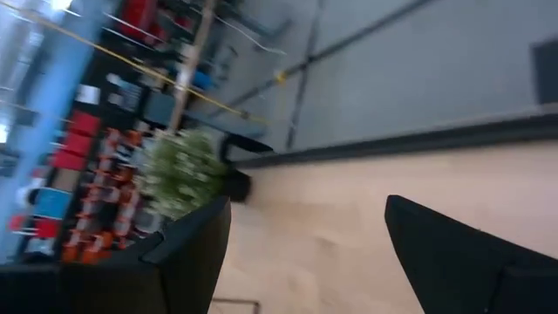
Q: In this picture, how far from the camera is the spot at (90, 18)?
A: 3.97 metres.
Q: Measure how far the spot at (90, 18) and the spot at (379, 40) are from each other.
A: 4.26 metres.
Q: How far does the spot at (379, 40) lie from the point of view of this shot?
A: 1.57 metres.
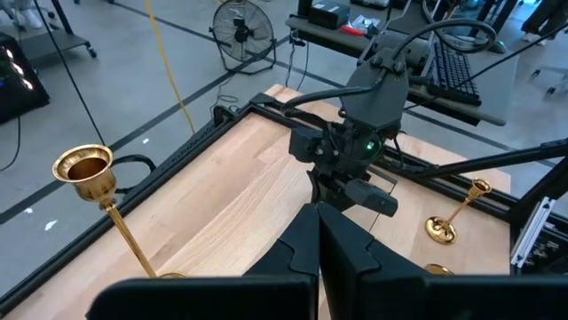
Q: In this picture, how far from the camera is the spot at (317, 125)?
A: 0.84 metres.
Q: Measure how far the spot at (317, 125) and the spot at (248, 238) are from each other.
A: 0.49 metres.
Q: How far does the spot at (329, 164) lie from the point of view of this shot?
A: 0.36 metres.
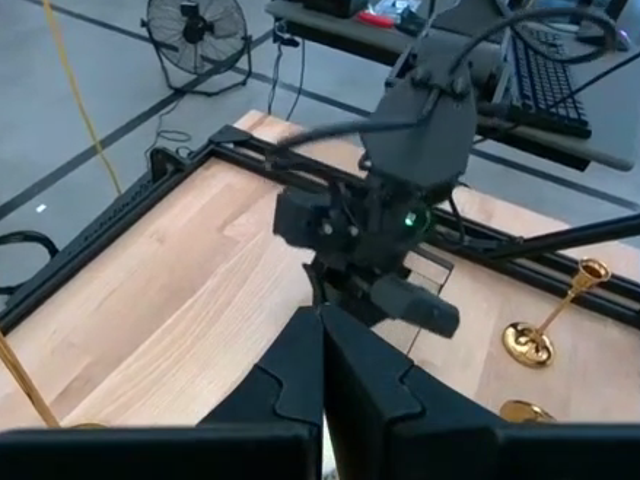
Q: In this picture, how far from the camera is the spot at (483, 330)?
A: 0.67 metres.
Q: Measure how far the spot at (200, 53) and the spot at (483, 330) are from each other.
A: 2.39 metres.
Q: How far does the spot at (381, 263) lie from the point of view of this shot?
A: 0.36 metres.
